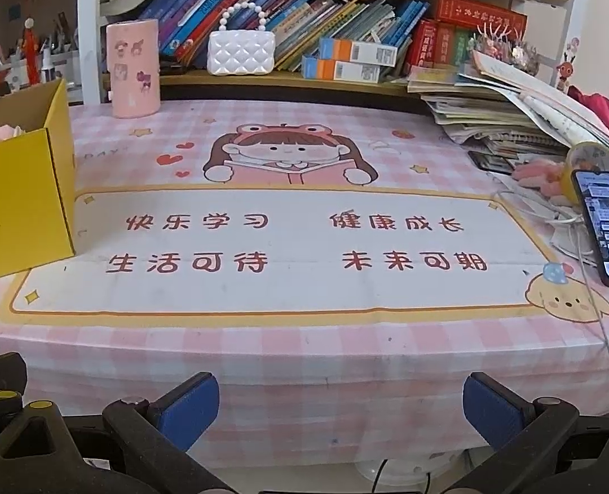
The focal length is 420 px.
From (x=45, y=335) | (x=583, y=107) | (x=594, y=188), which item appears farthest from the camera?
(x=583, y=107)

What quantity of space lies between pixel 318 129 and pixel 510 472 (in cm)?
61.5

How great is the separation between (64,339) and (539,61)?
3.205 ft

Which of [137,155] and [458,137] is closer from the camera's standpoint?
[137,155]

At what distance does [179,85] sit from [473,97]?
551 mm

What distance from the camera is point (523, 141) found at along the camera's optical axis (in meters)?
0.61

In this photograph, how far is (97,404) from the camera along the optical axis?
27.8 centimetres

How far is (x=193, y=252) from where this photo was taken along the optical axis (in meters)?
0.35

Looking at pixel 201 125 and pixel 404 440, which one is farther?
pixel 201 125

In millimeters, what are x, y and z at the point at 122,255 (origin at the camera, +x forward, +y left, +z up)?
(339, 157, -5)

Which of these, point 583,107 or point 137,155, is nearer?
point 137,155

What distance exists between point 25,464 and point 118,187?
1.405 ft

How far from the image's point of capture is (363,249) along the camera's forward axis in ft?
1.22

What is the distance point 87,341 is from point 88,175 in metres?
0.28

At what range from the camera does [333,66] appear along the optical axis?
0.75m

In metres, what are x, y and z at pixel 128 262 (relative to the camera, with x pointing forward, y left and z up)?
(0.333, 0.148, -0.011)

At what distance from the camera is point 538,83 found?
2.092 ft

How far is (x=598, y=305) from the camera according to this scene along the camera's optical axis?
32.9 centimetres

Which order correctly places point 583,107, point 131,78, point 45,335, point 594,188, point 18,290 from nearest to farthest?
point 45,335 < point 18,290 < point 594,188 < point 131,78 < point 583,107

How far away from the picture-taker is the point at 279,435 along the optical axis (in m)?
0.30

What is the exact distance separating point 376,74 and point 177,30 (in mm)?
407

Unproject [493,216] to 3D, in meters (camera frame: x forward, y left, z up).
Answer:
(0.450, -0.216, 0.038)

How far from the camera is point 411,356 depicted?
0.27 m
